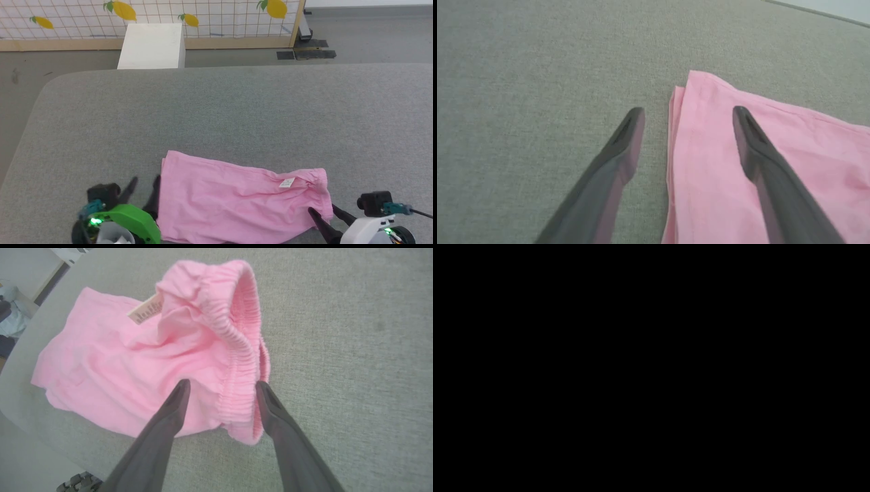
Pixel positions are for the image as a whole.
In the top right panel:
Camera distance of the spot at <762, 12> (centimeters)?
32.7 cm from the camera.
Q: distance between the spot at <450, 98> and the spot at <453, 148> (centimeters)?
I'd say 4.4 cm.
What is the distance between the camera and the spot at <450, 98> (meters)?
About 0.182 m from the camera.
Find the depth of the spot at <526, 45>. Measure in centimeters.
That's 21.9 cm.
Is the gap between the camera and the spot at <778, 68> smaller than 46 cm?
yes
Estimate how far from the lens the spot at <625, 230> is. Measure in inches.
The camera is 6.1 in from the spot at <625, 230>.
